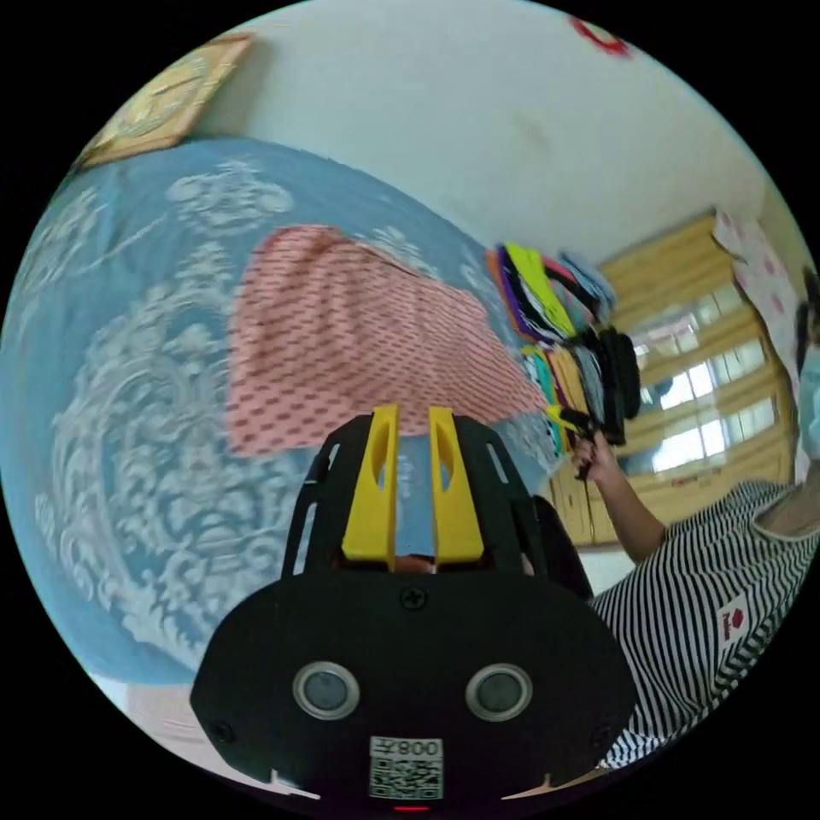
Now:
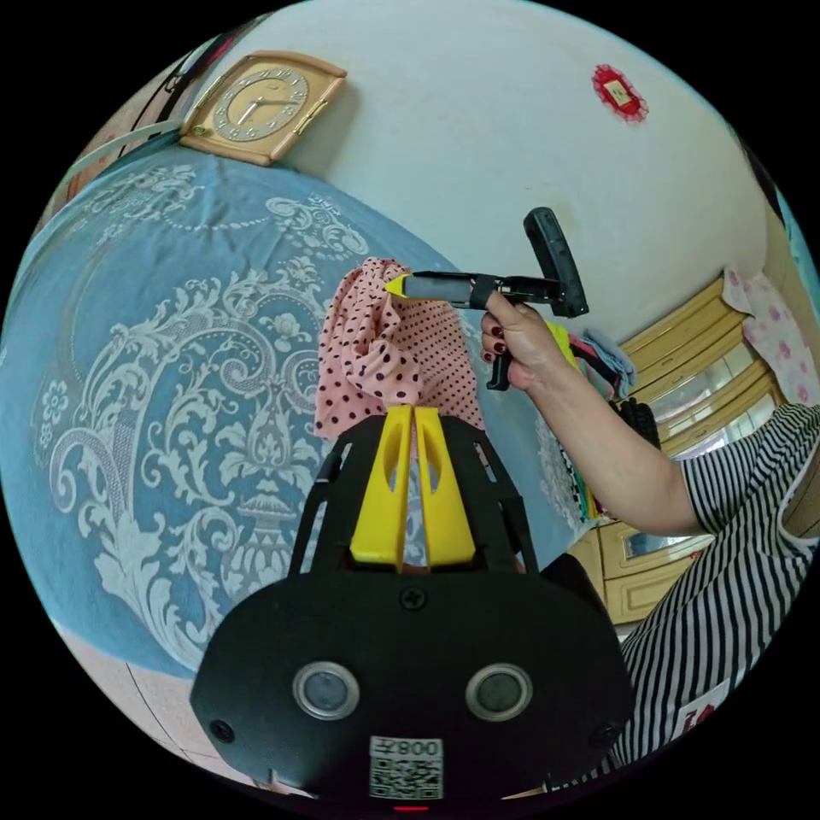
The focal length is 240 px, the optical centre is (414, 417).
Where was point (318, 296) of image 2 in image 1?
[228, 287]
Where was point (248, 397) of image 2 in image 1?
[175, 439]
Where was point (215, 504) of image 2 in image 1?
[179, 548]
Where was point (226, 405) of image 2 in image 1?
[159, 455]
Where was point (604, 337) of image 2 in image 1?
[582, 259]
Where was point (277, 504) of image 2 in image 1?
[225, 533]
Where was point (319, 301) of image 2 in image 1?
[228, 292]
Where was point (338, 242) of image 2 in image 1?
[253, 206]
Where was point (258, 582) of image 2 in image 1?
[231, 600]
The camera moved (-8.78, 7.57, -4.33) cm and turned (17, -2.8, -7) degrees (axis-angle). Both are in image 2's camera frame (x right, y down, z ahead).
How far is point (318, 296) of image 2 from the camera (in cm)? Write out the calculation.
Match in image 1: (228, 287)
Lens distortion: too large to triangulate
Depth ~ 39.6 cm
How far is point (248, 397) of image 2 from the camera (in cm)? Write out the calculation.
Match in image 1: (175, 439)
Lens distortion: too large to triangulate
Depth ~ 24.8 cm
